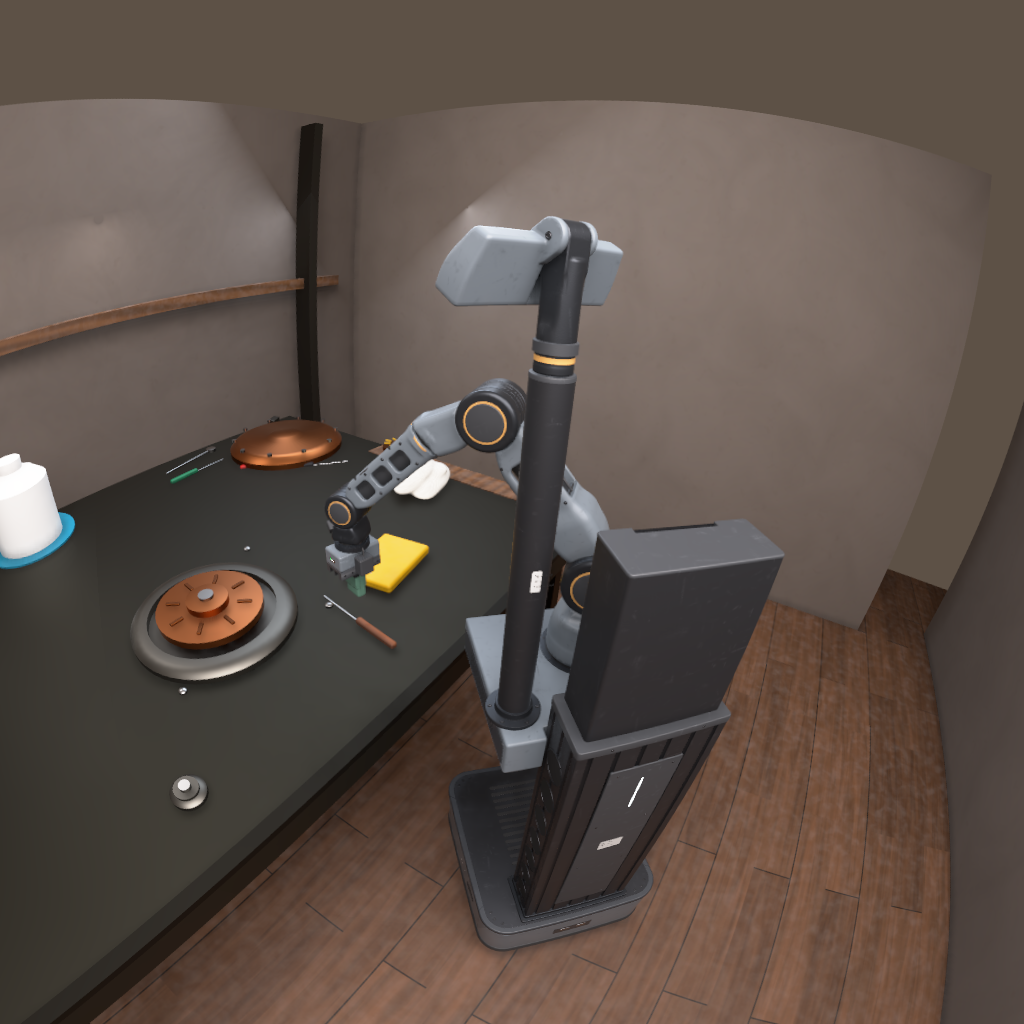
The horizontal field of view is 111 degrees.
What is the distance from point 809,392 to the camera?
7.054 ft

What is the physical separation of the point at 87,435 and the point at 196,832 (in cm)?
219.9

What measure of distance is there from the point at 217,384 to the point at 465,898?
2.721 metres

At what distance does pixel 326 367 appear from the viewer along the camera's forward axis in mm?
3283

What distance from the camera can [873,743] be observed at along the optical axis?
5.696 feet

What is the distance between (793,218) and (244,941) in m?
3.300

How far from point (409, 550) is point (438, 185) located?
233.8 centimetres

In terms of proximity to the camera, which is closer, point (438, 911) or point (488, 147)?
point (438, 911)

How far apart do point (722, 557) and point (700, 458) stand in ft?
7.007

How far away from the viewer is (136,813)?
0.656 metres

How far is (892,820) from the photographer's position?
139.2 cm

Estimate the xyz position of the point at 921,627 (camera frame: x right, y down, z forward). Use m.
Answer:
(2.424, 0.684, 2.433)

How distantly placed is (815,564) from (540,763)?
224.4 centimetres

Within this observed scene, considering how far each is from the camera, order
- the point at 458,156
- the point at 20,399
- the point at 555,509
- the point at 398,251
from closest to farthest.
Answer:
the point at 555,509 < the point at 20,399 < the point at 458,156 < the point at 398,251

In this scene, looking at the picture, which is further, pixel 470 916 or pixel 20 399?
pixel 20 399

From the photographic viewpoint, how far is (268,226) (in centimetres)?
248.1

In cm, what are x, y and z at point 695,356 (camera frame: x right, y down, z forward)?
(88.2, -74.8, 237.1)

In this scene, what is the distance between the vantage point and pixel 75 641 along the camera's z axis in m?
0.967

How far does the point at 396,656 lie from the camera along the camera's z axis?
111.0 cm

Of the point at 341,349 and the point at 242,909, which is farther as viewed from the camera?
the point at 341,349

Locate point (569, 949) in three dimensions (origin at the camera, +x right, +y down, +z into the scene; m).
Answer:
(0.158, 1.202, 1.104)

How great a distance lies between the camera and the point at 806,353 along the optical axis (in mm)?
2090

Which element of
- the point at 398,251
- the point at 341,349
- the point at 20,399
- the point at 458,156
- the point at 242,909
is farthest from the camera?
the point at 341,349
